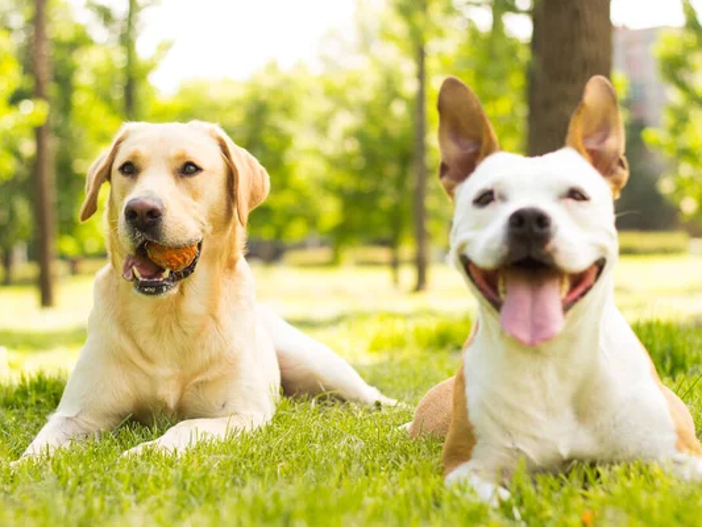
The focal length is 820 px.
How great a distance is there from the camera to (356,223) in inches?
1070

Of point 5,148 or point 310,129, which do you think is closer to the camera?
point 5,148

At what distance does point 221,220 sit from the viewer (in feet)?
13.8

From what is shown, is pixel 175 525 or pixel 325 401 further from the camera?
pixel 325 401

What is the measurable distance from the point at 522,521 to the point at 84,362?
2.54 meters

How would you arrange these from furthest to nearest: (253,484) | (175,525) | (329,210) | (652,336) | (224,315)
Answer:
(329,210)
(652,336)
(224,315)
(253,484)
(175,525)

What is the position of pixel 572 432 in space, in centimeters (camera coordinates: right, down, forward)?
(75, 58, 277)

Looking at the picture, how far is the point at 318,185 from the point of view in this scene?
28.2m

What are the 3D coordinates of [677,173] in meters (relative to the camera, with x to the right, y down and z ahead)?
(9.72, -2.69, 24.09)

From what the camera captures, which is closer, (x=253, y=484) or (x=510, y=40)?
(x=253, y=484)

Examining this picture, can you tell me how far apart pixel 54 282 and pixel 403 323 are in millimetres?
11315

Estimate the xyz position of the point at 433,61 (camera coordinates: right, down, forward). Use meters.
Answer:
(2.18, -5.30, 21.37)

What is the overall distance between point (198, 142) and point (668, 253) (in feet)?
133

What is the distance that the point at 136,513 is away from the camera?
245 centimetres

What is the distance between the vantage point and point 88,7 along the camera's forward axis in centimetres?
2326

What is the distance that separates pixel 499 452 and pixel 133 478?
130cm

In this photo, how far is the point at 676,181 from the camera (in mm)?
23501

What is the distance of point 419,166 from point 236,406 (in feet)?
54.6

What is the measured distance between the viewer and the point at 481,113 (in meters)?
3.07

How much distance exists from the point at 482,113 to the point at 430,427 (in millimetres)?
1434

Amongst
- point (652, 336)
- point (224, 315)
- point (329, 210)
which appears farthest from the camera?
point (329, 210)

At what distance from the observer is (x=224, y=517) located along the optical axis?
2322 mm

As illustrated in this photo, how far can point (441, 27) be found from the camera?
1859cm
